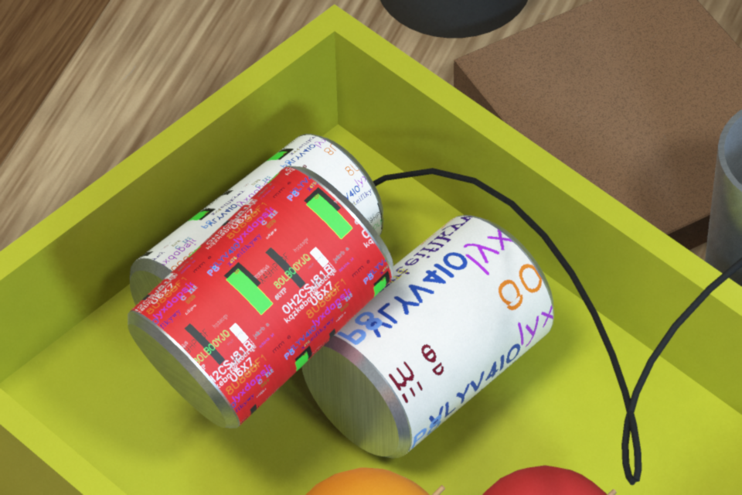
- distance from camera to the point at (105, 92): 1.59m
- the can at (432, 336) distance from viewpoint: 1.39m
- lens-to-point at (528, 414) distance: 1.44m
